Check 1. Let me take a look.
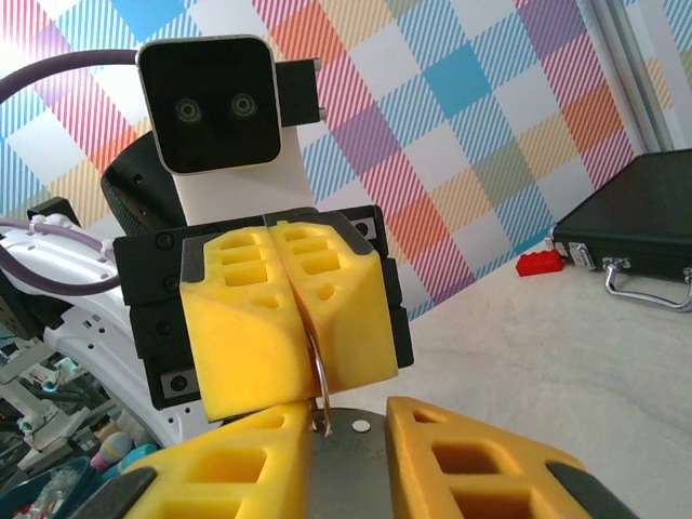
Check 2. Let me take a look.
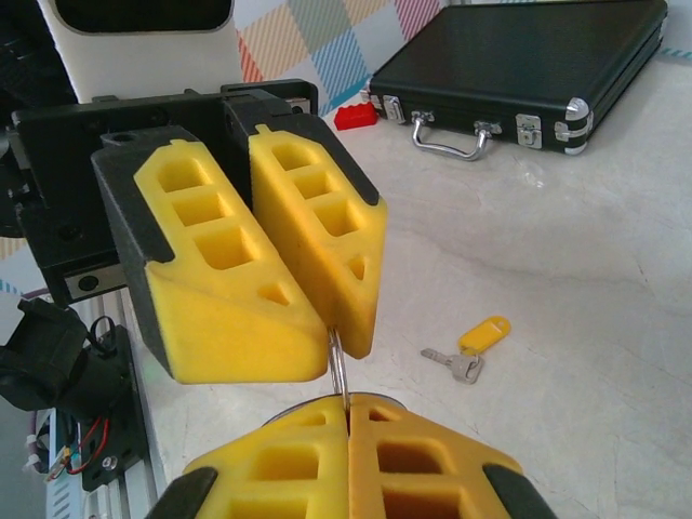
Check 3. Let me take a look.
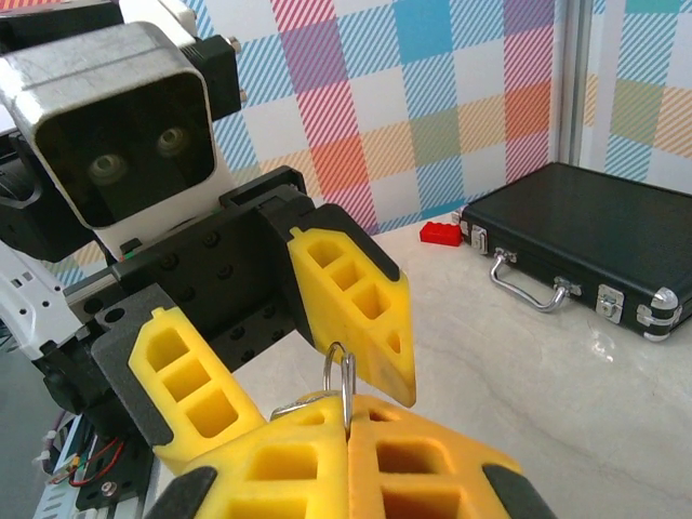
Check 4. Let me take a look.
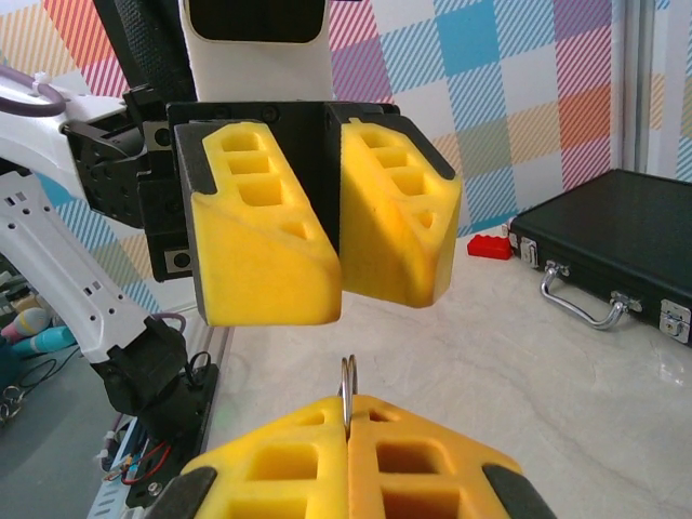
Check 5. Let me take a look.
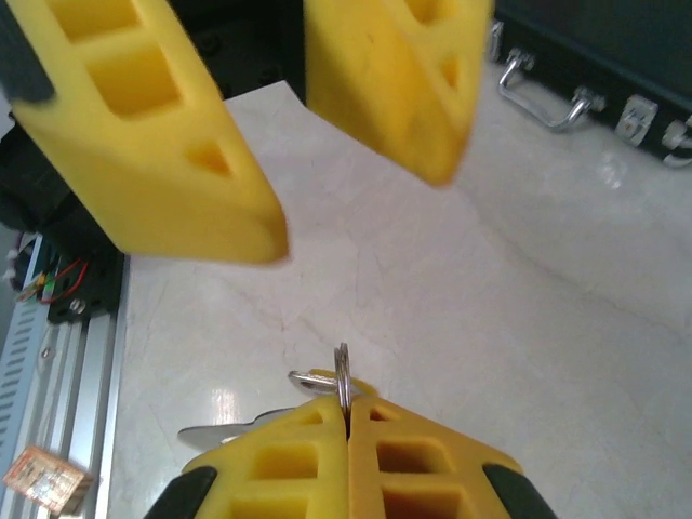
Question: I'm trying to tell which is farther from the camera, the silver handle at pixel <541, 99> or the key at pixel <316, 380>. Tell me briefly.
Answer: The silver handle, I'd say.

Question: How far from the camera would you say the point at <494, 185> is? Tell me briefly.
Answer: Roughly 41.1 cm.

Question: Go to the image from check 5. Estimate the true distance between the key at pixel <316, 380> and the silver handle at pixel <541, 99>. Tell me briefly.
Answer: Straight line: 38.3 cm.

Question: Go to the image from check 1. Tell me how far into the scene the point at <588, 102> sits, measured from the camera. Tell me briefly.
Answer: It's roughly 71.6 cm from the lens.

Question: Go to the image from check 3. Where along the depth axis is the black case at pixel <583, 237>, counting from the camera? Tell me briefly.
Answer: Maybe 49.9 cm.

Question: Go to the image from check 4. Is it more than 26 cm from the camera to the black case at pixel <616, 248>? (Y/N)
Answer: Y

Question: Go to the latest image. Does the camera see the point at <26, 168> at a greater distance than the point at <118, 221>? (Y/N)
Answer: Y

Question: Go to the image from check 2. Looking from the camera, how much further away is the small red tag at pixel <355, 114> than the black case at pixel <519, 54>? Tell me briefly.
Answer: Something like 14.4 cm.

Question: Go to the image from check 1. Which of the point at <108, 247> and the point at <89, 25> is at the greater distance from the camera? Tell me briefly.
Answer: The point at <89, 25>, it's more distant.

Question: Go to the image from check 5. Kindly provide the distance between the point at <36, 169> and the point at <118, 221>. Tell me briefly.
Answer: About 37.5 cm apart.

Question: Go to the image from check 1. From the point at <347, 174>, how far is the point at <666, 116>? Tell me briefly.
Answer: My estimate is 53.3 cm.

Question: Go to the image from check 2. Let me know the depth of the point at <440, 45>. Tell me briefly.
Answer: The camera is 57.4 cm from the point at <440, 45>.

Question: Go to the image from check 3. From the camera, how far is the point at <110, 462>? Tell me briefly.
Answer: About 44.6 cm.

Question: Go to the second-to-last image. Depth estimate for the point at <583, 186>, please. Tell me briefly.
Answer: Approximately 61.6 cm.

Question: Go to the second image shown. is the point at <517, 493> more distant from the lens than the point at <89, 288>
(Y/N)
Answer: N

